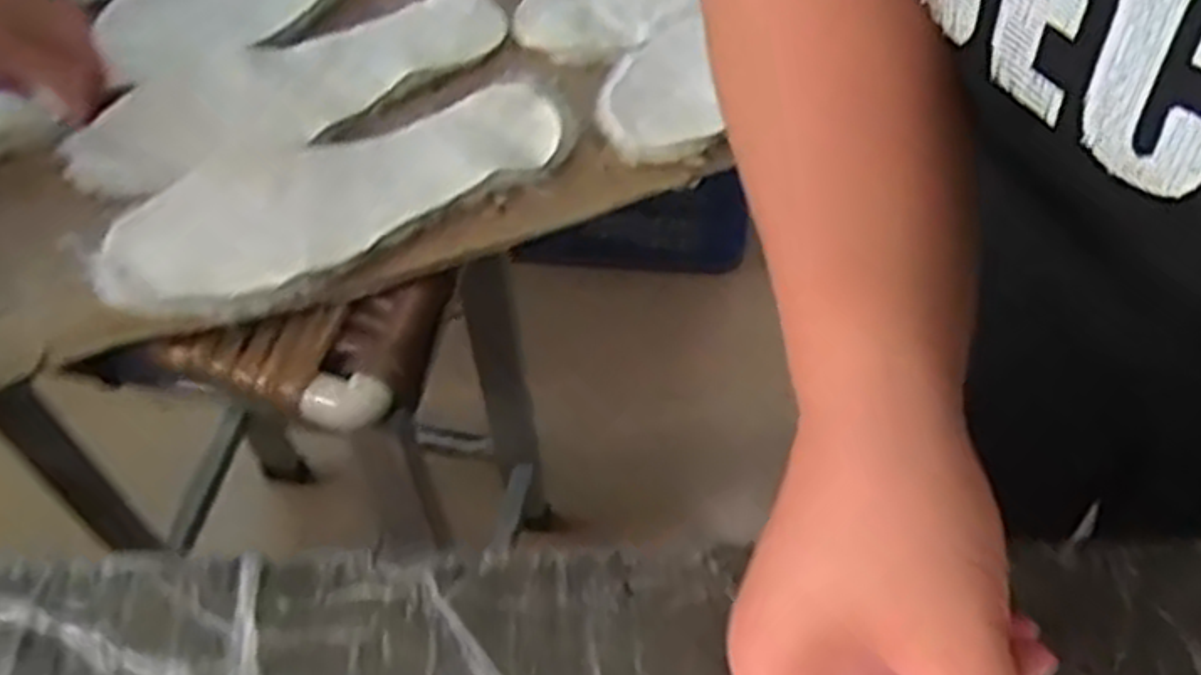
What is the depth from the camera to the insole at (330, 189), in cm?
63.8
